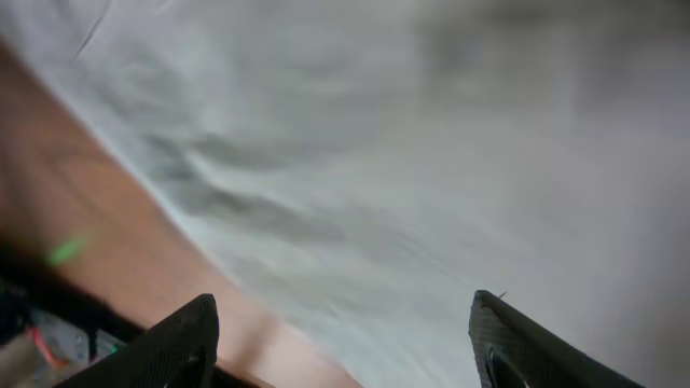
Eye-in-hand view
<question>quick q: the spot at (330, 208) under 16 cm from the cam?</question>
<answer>nope</answer>
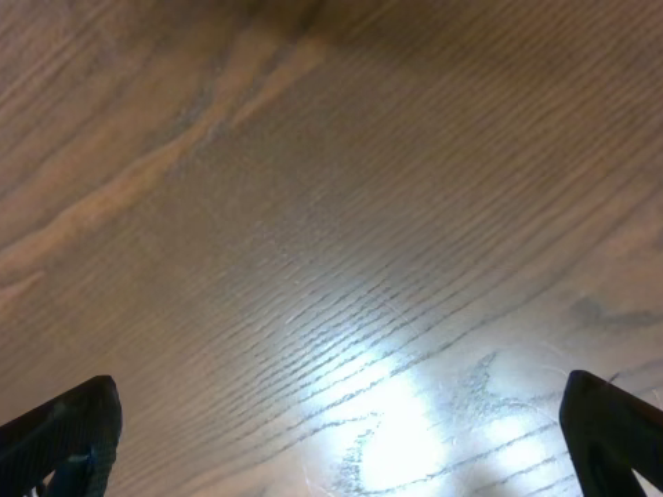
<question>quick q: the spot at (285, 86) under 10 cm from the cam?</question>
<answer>nope</answer>
